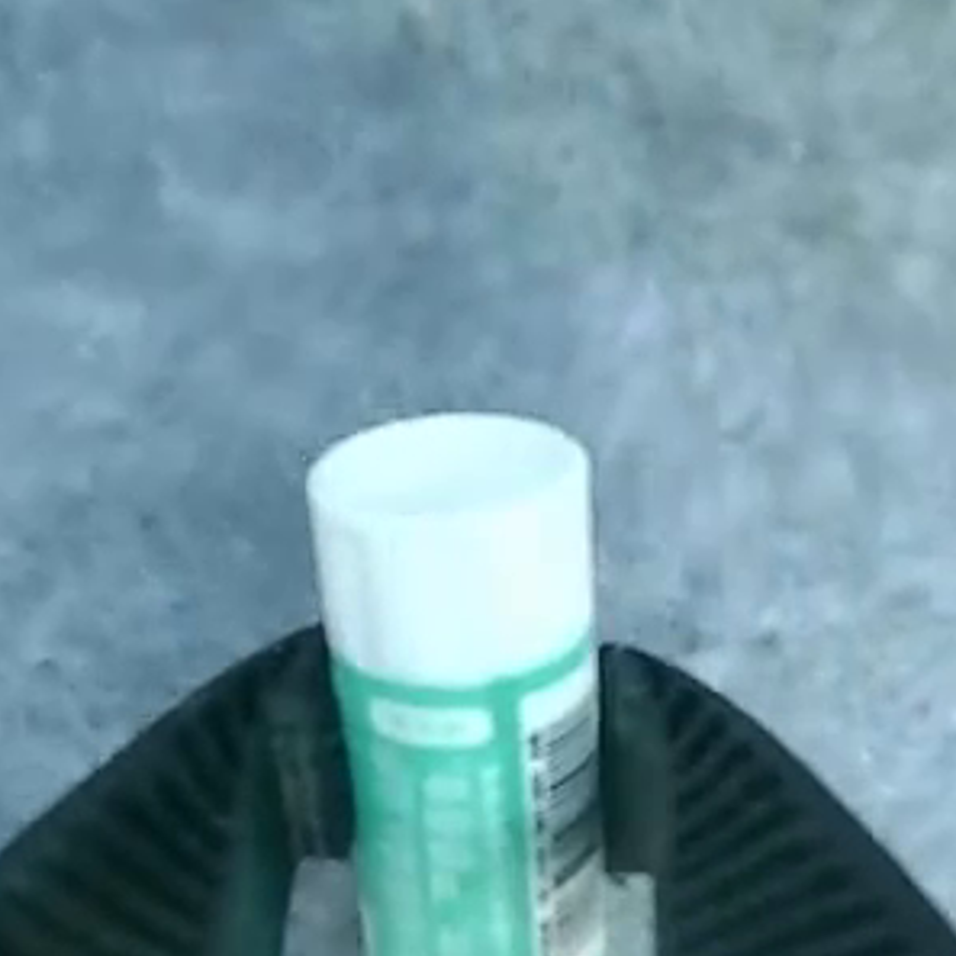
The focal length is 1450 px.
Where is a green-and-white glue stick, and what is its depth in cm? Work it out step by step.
Position in the image: (452, 574)
Edges: (359, 805), (597, 794)
Span in the image = sqrt((597 - 359)^2 + (805 - 794)^2) = 238 px
Physical span ≈ 1.9 cm
Depth = focal length * physical span / span in the image = 1450 * 1.9 / 238 = 11.6 cm
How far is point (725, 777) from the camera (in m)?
0.109
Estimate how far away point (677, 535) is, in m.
0.131
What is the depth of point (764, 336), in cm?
12.6
